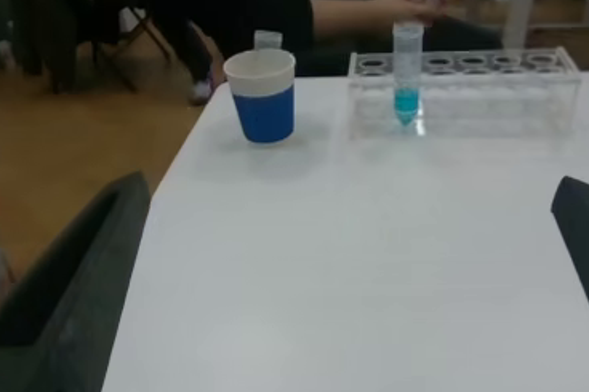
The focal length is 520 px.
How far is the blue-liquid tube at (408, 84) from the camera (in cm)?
54.6
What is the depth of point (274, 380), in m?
0.36
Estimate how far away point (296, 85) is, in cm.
71.1
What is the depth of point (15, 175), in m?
1.98
